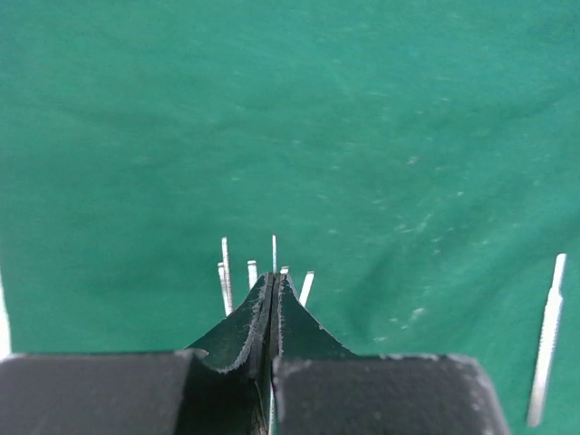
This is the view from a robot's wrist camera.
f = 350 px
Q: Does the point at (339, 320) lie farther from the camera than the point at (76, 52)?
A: Yes
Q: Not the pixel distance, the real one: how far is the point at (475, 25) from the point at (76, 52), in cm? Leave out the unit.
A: 19.4
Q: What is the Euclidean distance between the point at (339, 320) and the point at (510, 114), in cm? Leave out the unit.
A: 14.7
